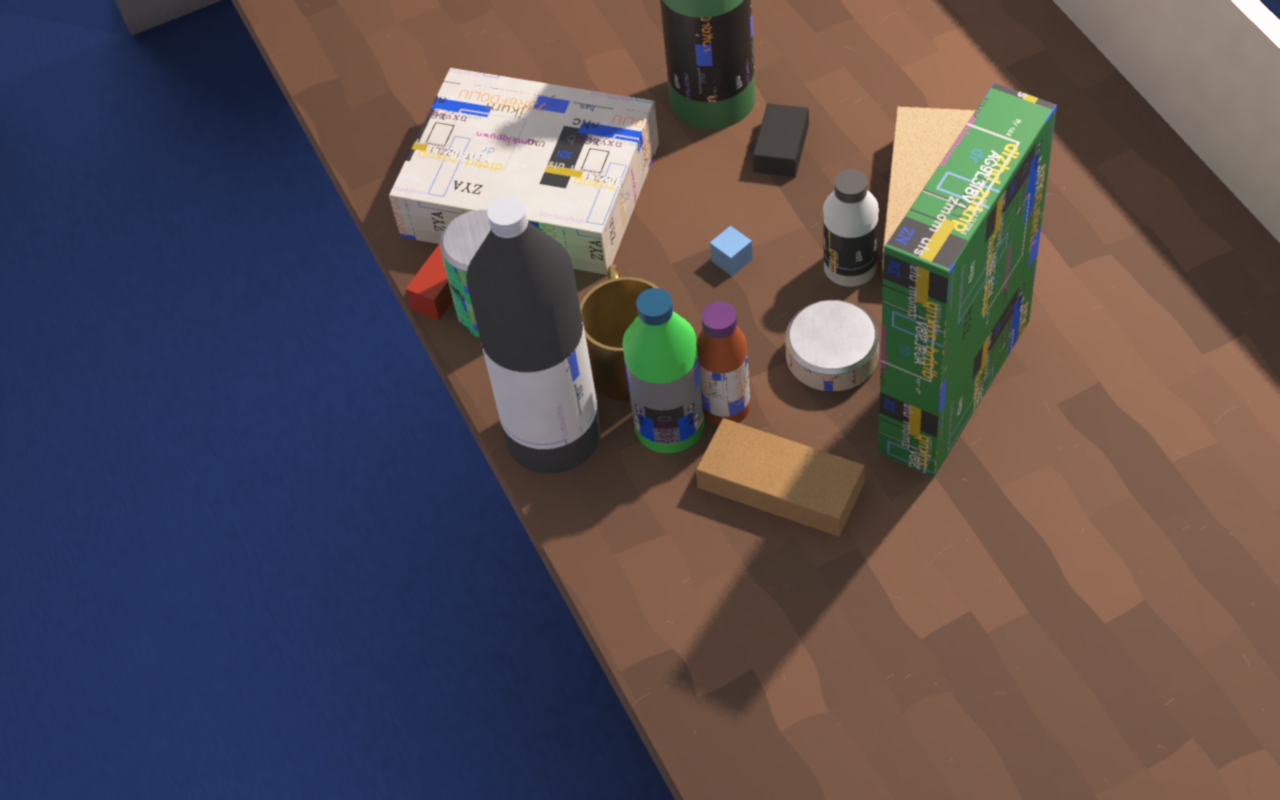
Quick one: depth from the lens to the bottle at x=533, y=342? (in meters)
About 1.62 metres
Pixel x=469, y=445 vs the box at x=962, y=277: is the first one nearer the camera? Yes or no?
No
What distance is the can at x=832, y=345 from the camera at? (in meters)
About 1.79 metres
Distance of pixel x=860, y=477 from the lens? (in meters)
About 1.72 metres
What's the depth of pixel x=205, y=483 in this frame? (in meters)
About 2.94 metres
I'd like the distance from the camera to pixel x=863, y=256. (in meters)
About 1.84 metres
